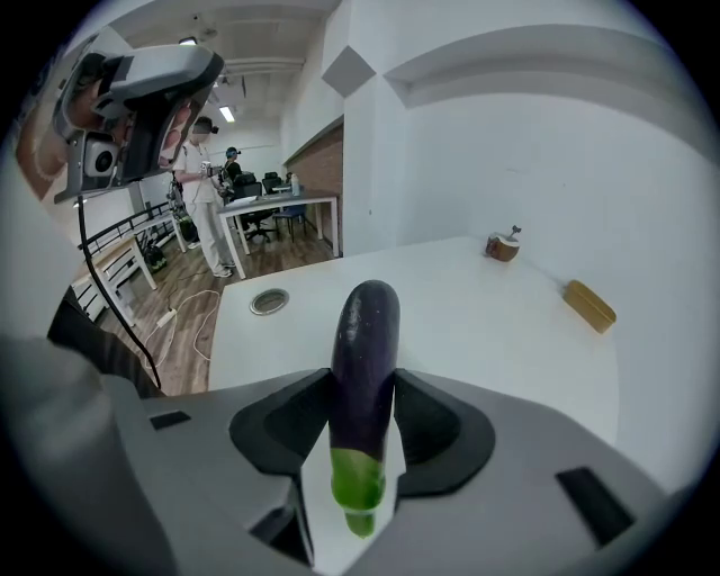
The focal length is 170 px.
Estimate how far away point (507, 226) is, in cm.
48.0
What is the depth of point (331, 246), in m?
2.434
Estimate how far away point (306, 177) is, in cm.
290.2
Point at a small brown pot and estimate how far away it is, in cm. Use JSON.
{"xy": [502, 245], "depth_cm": 41.4}
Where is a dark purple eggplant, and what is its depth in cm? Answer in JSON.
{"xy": [366, 370], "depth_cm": 9.6}
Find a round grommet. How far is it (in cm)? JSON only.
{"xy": [270, 300], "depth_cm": 26.9}
